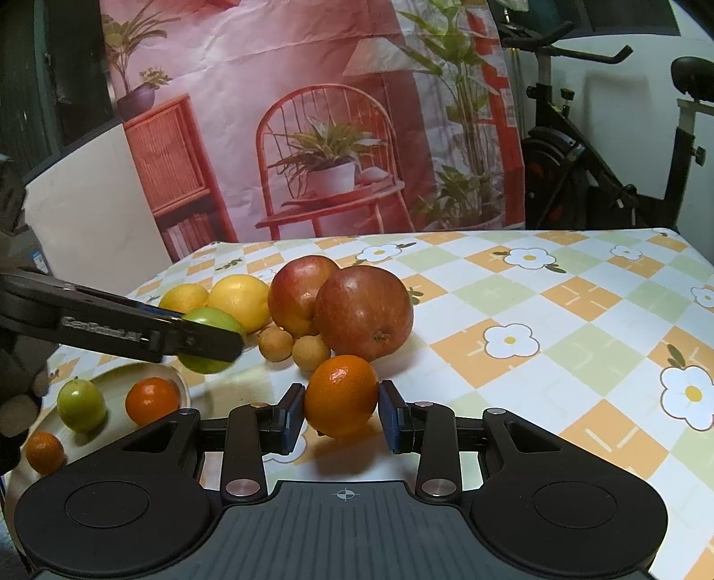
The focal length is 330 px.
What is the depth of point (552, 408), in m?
0.148
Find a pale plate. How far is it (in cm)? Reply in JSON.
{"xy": [115, 383], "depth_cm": 24.5}
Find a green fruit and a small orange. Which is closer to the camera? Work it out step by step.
Green fruit: pixel (80, 401), depth ≈ 19.9 cm
Small orange: pixel (343, 389), depth ≈ 13.4 cm
Comparison: 13.4 < 19.9
Closer to the camera: small orange
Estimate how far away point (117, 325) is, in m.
0.117
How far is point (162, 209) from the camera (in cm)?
79.6
